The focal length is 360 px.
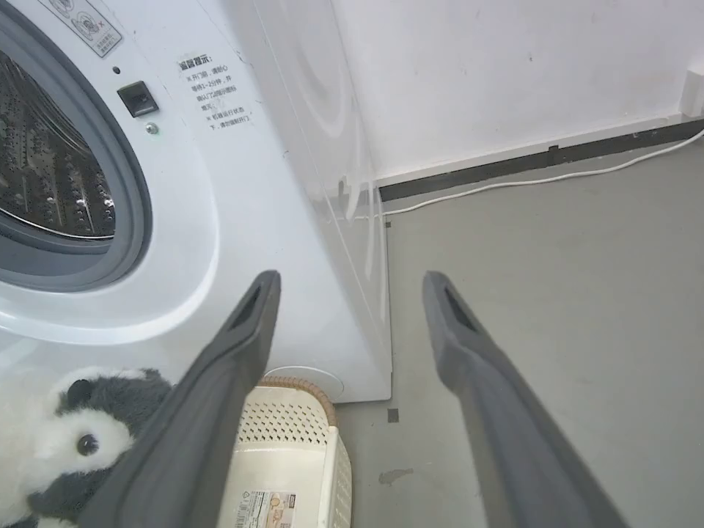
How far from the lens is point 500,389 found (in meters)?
0.073

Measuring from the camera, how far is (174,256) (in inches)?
14.16

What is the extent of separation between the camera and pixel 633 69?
2.226 feet

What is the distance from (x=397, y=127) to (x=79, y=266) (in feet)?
2.067

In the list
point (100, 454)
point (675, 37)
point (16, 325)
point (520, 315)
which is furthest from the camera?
point (675, 37)

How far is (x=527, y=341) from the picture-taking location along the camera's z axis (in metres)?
0.552

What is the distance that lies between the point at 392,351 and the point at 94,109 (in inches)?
19.92

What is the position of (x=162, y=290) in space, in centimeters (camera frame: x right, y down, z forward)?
(-21.5, 3.0, 39.7)

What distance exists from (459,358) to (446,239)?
2.297 feet

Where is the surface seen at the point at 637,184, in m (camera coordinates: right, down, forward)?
(0.570, -0.159, 0.715)

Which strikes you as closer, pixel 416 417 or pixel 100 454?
pixel 100 454

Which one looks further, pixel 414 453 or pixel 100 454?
pixel 414 453

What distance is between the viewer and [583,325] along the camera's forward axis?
54.5 cm

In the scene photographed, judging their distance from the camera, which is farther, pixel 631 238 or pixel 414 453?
pixel 631 238

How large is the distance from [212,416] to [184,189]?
28.3 cm

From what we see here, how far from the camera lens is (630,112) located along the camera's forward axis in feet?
2.397

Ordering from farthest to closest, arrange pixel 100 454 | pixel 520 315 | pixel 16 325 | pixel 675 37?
pixel 675 37 > pixel 520 315 > pixel 16 325 > pixel 100 454

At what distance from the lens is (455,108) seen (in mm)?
738

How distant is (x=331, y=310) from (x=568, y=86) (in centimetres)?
68.5

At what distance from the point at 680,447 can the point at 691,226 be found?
0.400 metres

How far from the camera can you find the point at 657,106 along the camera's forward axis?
72.3 cm

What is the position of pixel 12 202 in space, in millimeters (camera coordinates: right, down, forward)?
(-460, -84, 455)

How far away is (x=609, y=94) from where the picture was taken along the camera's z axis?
710 millimetres
